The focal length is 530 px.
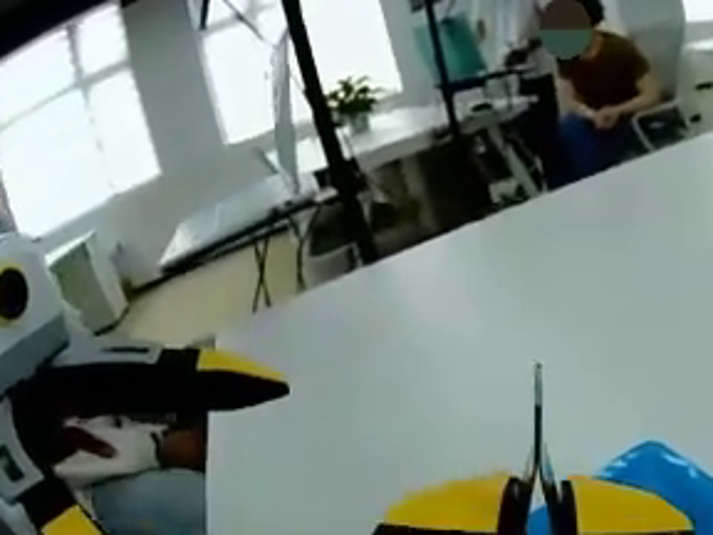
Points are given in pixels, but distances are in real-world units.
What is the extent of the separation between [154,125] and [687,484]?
14.502 feet

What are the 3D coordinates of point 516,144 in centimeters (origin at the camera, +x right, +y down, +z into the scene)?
(69.4, -54.4, 218.9)

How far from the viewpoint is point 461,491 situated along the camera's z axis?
3.68 inches

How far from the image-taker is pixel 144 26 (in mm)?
3777

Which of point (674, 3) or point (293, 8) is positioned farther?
point (674, 3)

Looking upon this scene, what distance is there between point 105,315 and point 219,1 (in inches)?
100.06

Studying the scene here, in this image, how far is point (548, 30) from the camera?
6.130 ft

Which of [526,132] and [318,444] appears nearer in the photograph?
[318,444]

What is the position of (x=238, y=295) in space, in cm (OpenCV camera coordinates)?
(-76.4, 18.6, 330.7)

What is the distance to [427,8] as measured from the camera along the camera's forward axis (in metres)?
1.766

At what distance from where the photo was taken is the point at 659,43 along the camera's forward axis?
69.44 inches

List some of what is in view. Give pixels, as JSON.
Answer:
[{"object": "tweezers", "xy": [538, 444]}]

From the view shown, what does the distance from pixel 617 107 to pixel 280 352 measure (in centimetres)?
172.5

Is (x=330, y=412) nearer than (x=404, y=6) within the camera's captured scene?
Yes

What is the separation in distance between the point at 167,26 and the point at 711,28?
5.027 m

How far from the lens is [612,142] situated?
1794mm

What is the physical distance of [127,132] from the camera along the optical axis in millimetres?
3982

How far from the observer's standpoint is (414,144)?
6.703ft
